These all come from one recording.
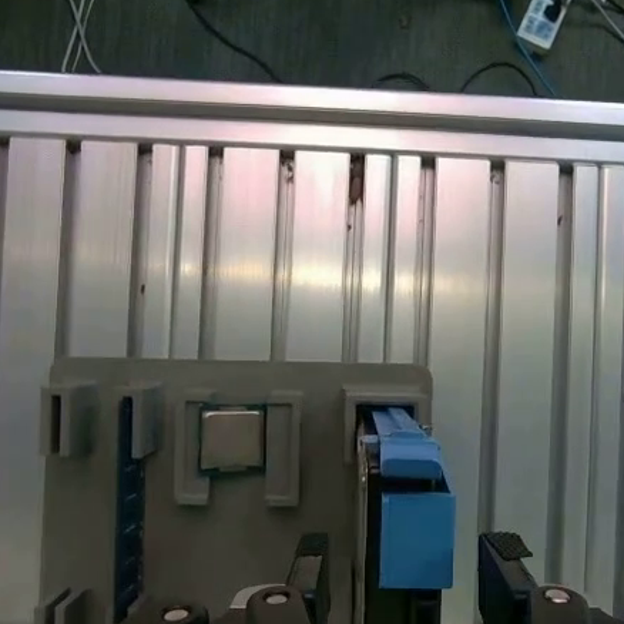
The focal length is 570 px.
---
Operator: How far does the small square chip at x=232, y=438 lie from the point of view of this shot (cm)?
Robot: Around 29.6 cm.
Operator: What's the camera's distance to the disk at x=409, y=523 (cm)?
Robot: Roughly 15.6 cm from the viewpoint.
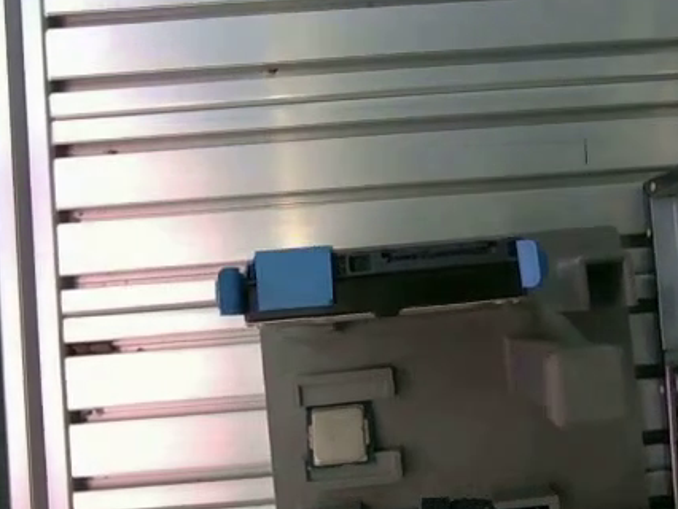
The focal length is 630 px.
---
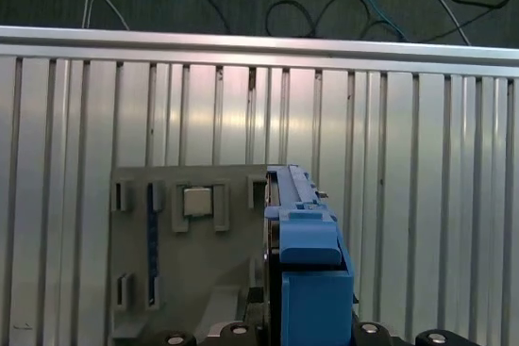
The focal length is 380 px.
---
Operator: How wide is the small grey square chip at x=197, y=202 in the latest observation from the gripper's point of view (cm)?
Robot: Approximately 3.2 cm.
